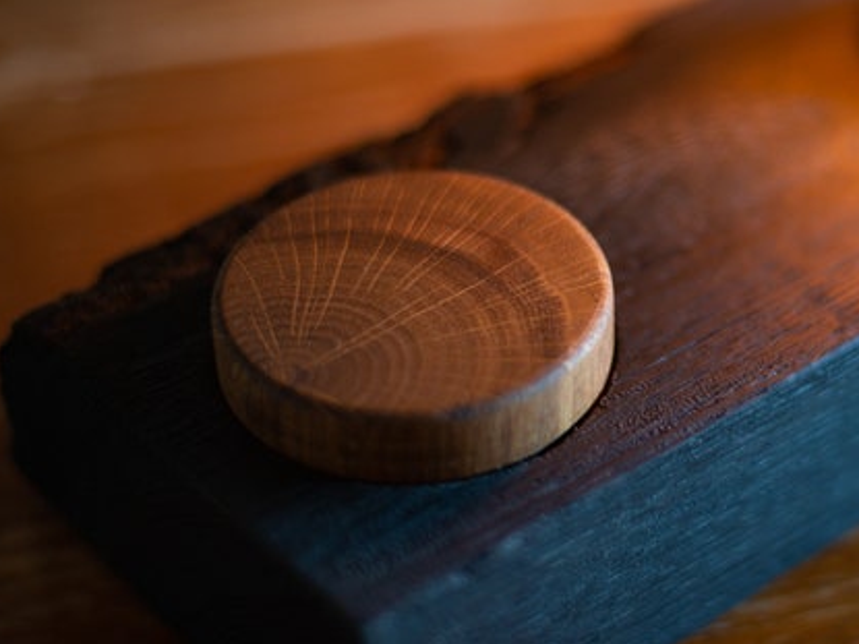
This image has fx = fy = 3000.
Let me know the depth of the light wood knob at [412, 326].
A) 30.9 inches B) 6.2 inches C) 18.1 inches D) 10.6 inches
C) 18.1 inches
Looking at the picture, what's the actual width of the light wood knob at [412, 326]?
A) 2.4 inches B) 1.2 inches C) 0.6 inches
A) 2.4 inches
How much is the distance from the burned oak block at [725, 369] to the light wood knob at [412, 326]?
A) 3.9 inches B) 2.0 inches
B) 2.0 inches
